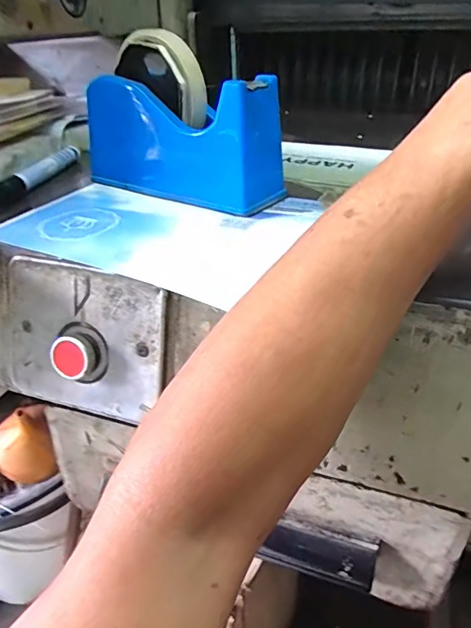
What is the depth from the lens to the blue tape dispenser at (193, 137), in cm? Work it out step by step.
Edges: (88, 122), (280, 122)
Real size parallel to the image plane ≈ 14.6 cm
Size in pixels = 280 − 88 = 192 px
Focal length ≈ 460 px
Depth = focal length × real size ÷ size in pixels = 460 × 14.6 ÷ 192 = 35.0 cm
